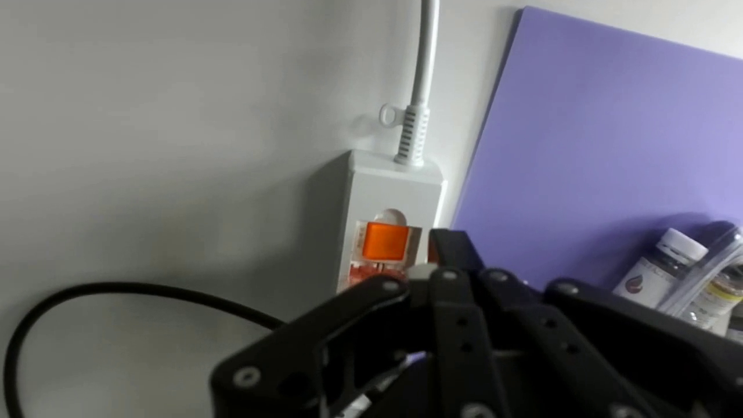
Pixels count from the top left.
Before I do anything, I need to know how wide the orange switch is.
I'd estimate 2.2 centimetres.

